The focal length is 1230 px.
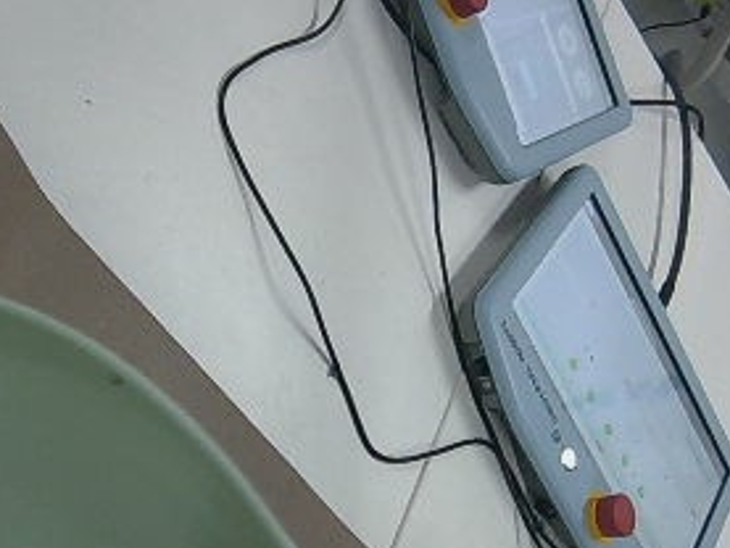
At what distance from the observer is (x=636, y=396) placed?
89.1 cm

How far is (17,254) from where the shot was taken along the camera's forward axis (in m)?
0.419

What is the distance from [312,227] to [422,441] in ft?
0.484

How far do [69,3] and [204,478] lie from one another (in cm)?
48.6

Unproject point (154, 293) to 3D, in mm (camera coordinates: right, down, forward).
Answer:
(-105, 10, 604)

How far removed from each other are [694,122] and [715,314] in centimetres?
17.9

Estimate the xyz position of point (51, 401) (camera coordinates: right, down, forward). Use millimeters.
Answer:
(-47, 19, 179)

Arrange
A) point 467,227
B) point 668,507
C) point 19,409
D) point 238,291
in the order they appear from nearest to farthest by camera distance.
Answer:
point 19,409, point 238,291, point 467,227, point 668,507

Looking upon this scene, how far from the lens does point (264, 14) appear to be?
72.3cm

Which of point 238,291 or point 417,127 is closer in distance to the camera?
point 238,291

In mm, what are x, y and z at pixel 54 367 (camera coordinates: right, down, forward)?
(-45, 14, 176)

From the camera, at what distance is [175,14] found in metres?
0.664

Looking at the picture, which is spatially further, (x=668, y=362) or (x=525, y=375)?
(x=668, y=362)

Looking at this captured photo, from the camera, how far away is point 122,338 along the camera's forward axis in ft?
1.469

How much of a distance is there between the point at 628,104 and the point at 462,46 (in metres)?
0.216

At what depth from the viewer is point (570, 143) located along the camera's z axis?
2.915 feet

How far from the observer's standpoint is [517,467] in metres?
0.802

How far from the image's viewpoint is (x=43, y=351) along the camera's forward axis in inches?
6.89

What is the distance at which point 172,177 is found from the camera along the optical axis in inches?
24.92

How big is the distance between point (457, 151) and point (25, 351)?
0.679m

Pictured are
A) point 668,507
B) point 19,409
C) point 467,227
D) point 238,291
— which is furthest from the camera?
point 668,507

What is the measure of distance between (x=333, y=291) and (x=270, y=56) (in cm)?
13.9

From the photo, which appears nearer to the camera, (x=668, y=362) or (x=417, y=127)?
(x=417, y=127)
